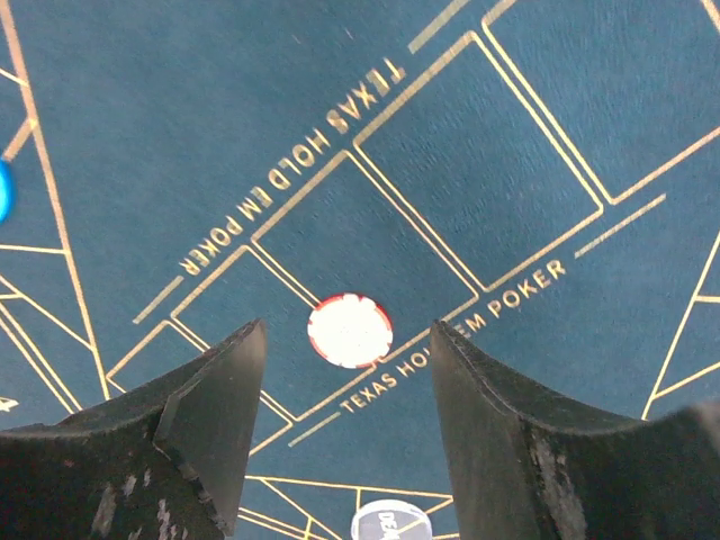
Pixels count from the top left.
**Is it pixel (83,277) or pixel (173,412) that's closer to the camera?**
pixel (173,412)

**Is it pixel (673,288) or pixel (478,414) that's closer to the camera?**
pixel (478,414)

**Is it pixel (449,125) or pixel (138,479) that's closer to the camera?**
pixel (138,479)

**If I'm looking through this camera, how far away is pixel (163,361), in m? Digits only.**
0.235

**How far are pixel (138,479) and pixel (449,125) from each other, in m? Digits only.**
0.154

**Work out how far pixel (673,288) is from pixel (173,412). Use m. Digits only.**
0.207

